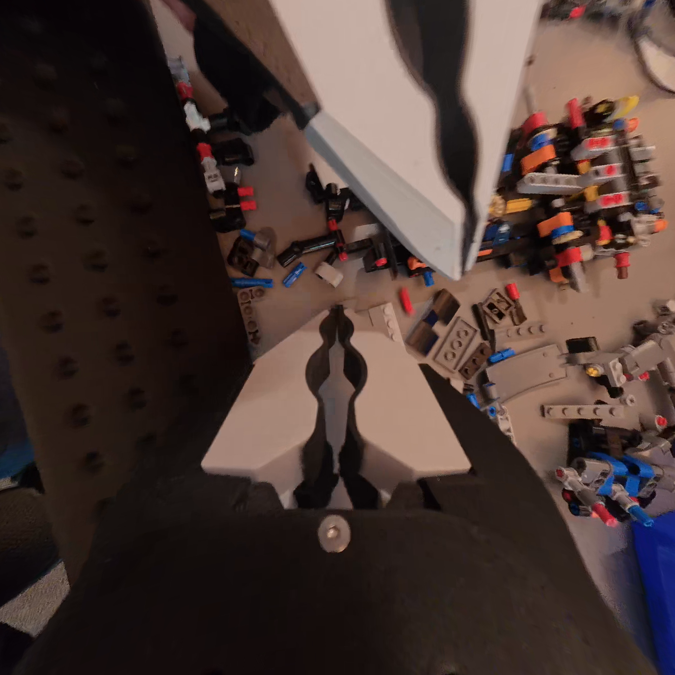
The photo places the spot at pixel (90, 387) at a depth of 4.9 inches.
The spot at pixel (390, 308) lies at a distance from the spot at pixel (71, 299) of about 6.1 inches.
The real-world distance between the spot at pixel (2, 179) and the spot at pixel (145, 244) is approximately 2.5 inches.
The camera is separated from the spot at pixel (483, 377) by 6.9 inches.
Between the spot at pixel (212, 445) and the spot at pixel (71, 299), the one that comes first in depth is the spot at pixel (212, 445).
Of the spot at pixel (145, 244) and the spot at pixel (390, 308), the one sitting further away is the spot at pixel (390, 308).
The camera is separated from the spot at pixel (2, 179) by 4.9 inches.
